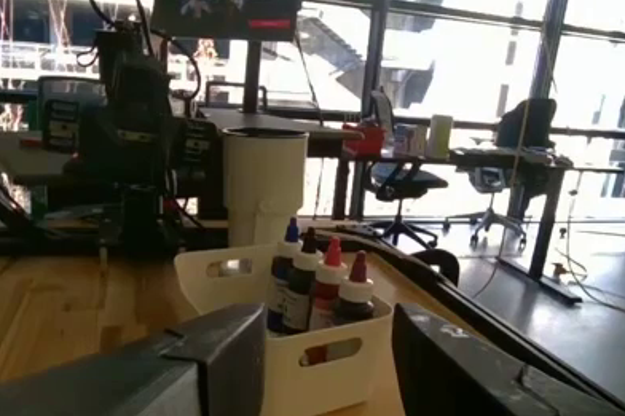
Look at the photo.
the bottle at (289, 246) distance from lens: 539mm
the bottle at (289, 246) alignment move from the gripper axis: left 9mm; down 145mm
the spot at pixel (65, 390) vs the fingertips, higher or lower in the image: lower
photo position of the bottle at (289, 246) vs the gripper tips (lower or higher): higher
